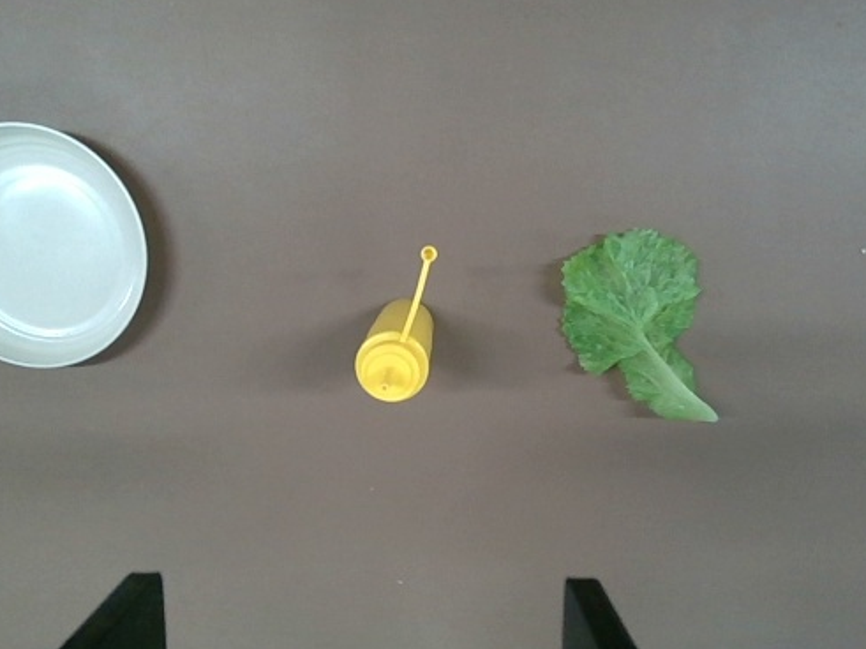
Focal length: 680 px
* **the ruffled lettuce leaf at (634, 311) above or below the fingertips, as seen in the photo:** Above
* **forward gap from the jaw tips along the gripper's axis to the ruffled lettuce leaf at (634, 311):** 38 centimetres
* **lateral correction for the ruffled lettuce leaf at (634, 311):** Right
